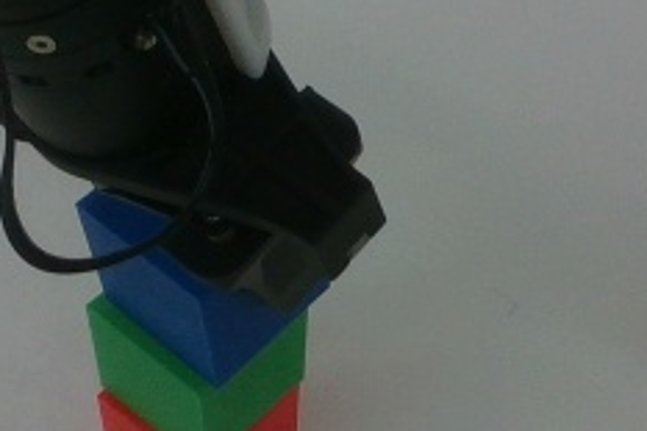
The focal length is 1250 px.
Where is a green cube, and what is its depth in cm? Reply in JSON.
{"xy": [204, 418], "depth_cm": 38.7}
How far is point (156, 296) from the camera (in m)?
0.355
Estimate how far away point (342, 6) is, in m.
0.628
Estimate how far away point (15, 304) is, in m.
0.515
